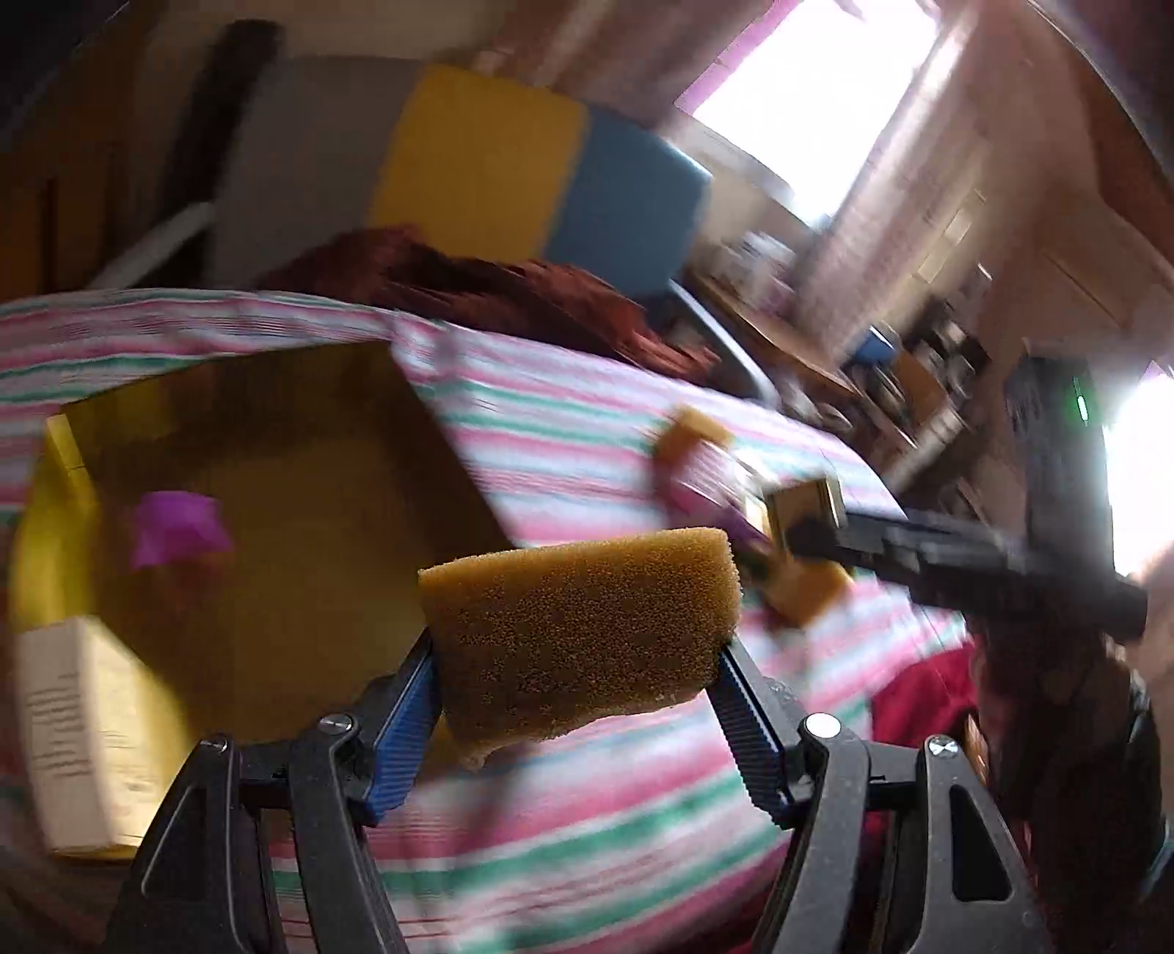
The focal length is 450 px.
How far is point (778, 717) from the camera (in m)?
0.074
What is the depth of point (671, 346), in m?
0.791
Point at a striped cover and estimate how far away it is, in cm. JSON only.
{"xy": [621, 833], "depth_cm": 19.4}
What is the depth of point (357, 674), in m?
0.201
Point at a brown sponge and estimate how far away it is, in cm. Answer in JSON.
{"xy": [548, 641], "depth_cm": 10.0}
